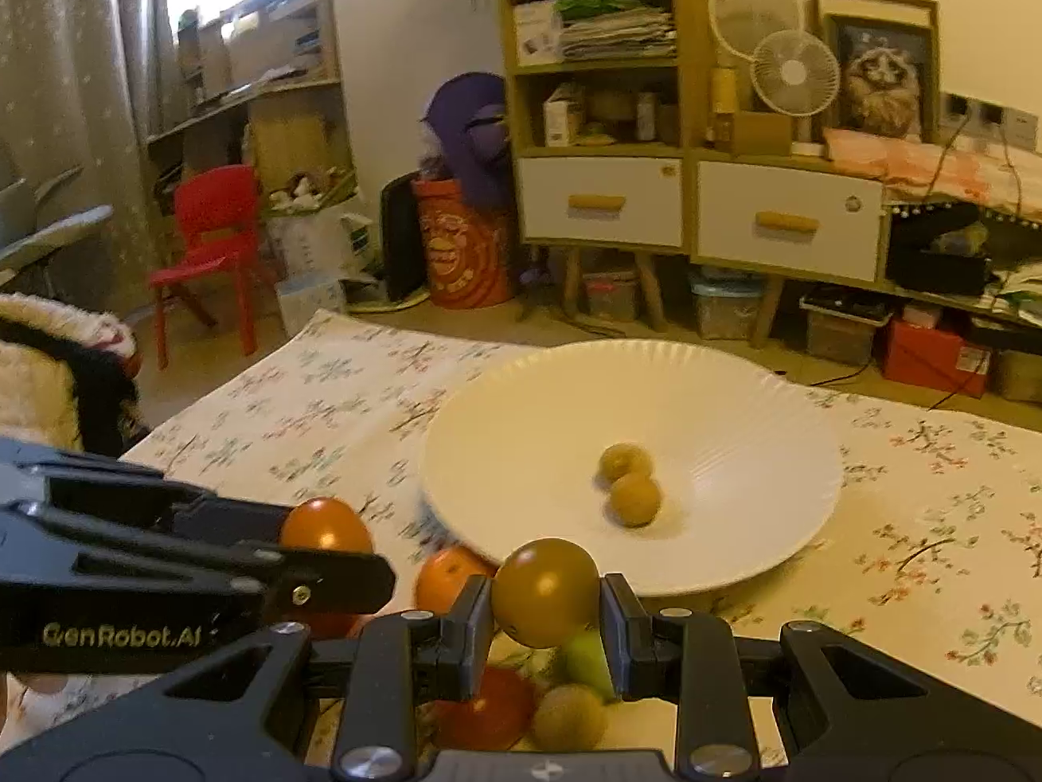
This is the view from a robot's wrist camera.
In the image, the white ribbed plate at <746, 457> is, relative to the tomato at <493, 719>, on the right.
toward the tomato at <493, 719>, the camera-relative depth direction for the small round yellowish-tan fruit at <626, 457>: closer
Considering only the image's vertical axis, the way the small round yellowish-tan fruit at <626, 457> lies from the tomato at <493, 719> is up.
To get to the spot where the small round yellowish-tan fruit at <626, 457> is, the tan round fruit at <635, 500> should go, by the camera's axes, 0.001 m left, 0.020 m up and 0.021 m forward.
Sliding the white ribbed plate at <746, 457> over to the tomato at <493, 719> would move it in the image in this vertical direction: down.
